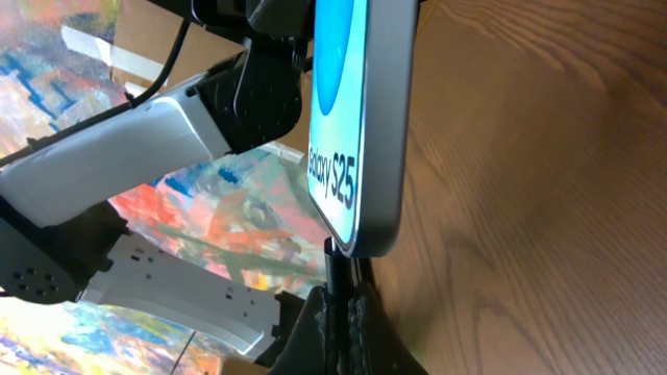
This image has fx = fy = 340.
Query: Does the spot at (198,104) or the spot at (462,81) sit farther from the camera?
Result: the spot at (462,81)
Query: Work out whether the spot at (241,289) or the spot at (662,192) is the more distant one.
Result: the spot at (241,289)
Query: the spot at (192,43) vs the spot at (139,167), which is further away
Result: the spot at (192,43)
Query: Let me know the depth of the spot at (425,336). Measure in cm.
Result: 39 cm
